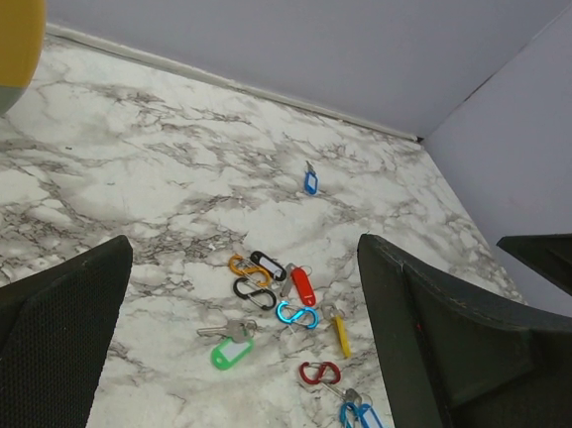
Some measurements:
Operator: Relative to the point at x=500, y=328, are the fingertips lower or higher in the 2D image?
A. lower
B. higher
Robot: B
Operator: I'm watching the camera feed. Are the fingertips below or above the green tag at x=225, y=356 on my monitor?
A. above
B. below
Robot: A
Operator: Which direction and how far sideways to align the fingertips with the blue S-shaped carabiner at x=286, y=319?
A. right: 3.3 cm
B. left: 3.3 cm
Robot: A
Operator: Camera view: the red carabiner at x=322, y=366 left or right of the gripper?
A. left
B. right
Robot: B
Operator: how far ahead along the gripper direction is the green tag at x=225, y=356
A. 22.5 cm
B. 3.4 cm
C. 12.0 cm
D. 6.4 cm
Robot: B
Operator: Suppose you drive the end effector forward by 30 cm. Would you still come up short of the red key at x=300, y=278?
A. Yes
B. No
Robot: B
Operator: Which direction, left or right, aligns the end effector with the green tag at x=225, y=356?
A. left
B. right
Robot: A
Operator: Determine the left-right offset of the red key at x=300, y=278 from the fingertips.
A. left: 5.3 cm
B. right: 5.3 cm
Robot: B
